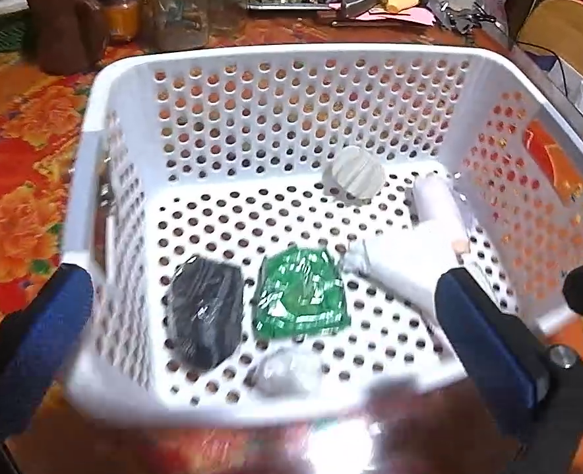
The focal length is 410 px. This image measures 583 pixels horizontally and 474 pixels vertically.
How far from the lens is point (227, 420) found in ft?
0.403

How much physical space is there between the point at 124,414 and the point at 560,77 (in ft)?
2.649

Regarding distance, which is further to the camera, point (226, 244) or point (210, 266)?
point (226, 244)

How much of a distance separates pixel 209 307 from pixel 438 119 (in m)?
0.239

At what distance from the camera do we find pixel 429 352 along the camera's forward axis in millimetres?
259

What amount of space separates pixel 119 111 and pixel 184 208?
0.099 m

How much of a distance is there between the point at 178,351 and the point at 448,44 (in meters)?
0.539

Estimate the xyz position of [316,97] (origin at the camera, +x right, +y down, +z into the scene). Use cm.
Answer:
(1.9, -9.9, 27.8)

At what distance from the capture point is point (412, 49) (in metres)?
0.260

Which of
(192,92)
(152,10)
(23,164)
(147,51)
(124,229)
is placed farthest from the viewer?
(147,51)

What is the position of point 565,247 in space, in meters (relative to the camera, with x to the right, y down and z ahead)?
(0.193, 0.019, 0.241)

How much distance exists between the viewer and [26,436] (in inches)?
7.83

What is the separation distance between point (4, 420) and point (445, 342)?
0.850 ft

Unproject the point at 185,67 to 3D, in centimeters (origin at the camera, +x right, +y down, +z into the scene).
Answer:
(-6.6, -10.4, 23.1)

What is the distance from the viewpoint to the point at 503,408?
77 millimetres

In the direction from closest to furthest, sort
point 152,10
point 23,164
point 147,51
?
1. point 23,164
2. point 152,10
3. point 147,51

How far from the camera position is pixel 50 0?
1.017 ft

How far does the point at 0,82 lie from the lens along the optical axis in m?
0.367

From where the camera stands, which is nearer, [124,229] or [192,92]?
[124,229]

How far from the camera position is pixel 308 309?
0.833ft

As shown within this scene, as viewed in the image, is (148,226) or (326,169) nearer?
(148,226)

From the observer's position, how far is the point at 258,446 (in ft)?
0.746

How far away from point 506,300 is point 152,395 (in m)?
0.258
